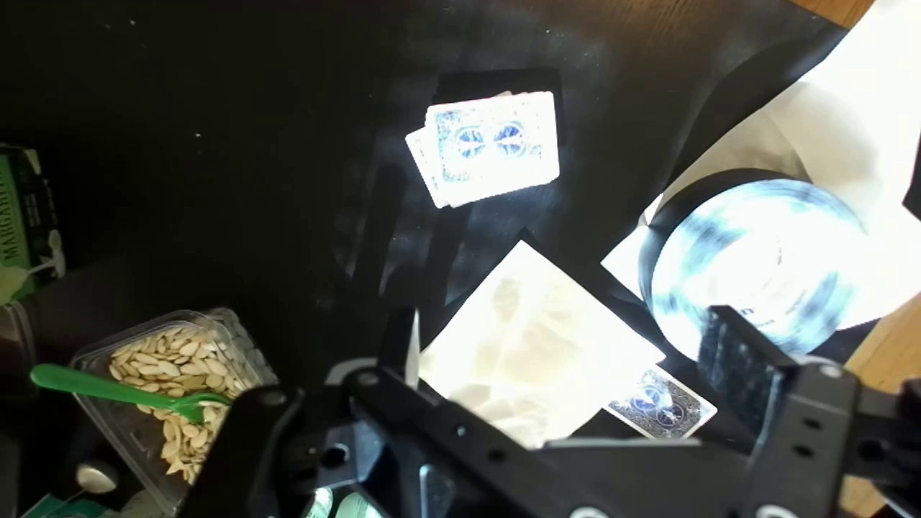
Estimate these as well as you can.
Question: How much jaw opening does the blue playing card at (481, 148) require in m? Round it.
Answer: 0.09 m

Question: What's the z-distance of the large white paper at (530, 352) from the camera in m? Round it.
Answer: 0.47 m

